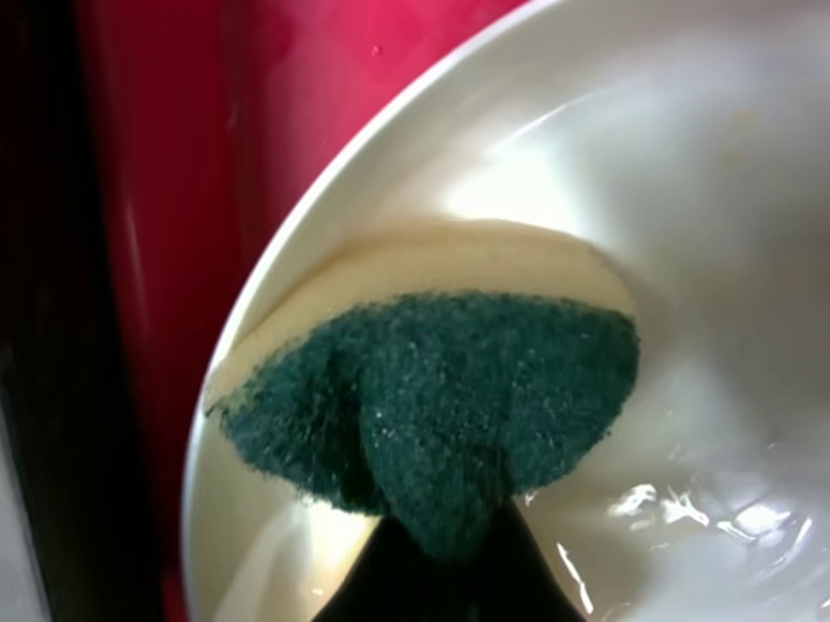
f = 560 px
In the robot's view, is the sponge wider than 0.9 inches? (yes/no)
Yes

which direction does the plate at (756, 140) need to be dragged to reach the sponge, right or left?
left

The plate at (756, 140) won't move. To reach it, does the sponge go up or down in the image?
up

